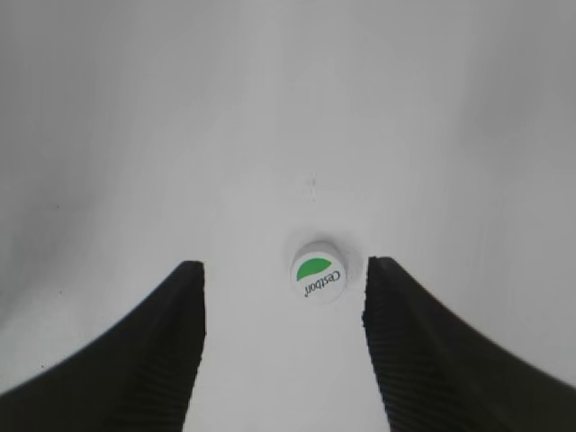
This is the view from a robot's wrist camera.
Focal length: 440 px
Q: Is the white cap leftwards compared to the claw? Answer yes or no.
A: no
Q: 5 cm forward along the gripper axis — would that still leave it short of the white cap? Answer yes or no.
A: yes
